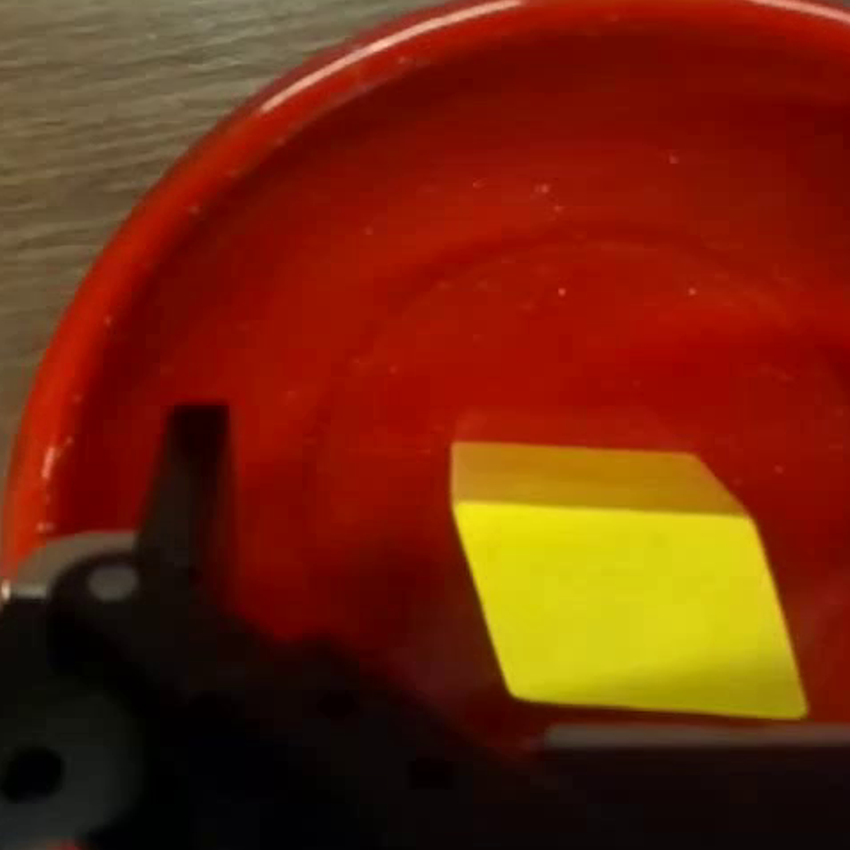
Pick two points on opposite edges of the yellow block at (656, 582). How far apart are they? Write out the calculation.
True span ≈ 3.9 cm
Opposite edges: (470, 574), (773, 588)
Span in pixels = √((773 − 470)² + (588 − 574)²) = 303 px
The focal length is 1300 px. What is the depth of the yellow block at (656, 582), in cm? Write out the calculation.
Depth = focal length × true span / span in pixels = 1300 × 3.9 / 303 = 16.7 cm
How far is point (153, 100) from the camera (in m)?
0.218
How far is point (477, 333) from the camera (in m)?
0.213
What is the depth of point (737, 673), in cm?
16.8
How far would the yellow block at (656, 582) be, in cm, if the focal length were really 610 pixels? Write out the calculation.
Depth = focal length × true span / span in pixels = 610 × 3.9 / 303 = 7.9 cm
